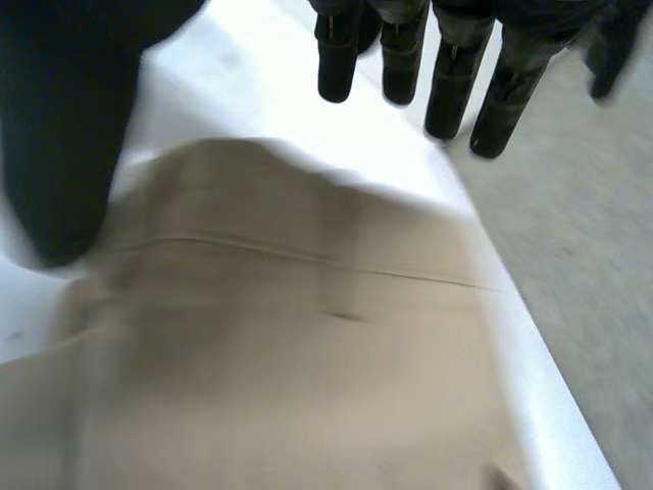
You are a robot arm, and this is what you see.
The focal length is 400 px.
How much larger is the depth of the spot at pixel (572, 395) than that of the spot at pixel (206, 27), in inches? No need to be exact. It's 7 in farther away.
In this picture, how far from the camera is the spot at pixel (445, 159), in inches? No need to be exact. Looks like 34 in.
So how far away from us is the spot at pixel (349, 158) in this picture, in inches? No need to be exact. I'd say 19 in.
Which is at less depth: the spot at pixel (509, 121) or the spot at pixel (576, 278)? The spot at pixel (509, 121) is closer to the camera.
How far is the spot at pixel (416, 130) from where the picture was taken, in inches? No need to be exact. I'd estimate 32 in.
